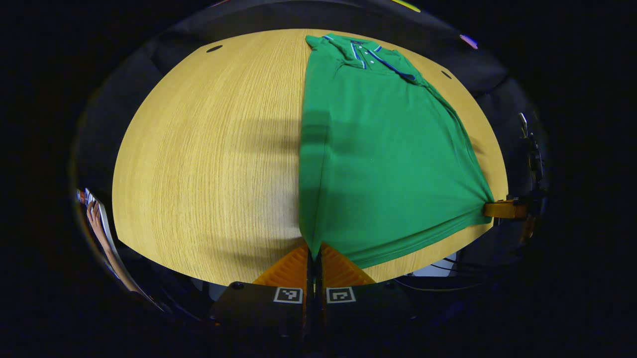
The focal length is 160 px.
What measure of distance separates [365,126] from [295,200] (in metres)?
0.145

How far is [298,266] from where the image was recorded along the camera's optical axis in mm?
105

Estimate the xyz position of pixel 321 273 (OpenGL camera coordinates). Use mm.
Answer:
(3, -73, -94)

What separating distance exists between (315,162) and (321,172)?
0.015 metres

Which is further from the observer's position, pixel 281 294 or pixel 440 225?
pixel 440 225

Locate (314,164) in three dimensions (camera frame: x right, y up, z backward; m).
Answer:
(-0.003, 0.022, -0.176)

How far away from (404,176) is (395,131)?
0.261 ft

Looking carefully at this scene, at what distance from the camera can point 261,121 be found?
0.178m

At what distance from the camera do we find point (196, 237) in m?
0.141

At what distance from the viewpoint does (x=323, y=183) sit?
6.87 inches

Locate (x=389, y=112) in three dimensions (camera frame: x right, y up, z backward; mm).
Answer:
(116, 127, -215)

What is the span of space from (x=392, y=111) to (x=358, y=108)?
0.213ft

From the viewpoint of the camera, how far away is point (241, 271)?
5.68 inches

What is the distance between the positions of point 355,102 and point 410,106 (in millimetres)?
122

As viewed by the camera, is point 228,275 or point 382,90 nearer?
point 228,275

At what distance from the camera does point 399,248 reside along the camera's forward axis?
0.173 m

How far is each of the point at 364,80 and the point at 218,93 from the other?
0.817 ft

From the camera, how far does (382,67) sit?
0.248 m

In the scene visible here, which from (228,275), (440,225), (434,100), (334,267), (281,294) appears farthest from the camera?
(434,100)

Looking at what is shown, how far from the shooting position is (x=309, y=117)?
18.6 cm

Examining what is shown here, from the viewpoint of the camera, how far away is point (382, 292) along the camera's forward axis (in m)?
0.060

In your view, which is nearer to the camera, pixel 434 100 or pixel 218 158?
pixel 218 158

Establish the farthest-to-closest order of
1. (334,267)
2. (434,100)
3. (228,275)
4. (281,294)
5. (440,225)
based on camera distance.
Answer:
(434,100) → (440,225) → (228,275) → (334,267) → (281,294)
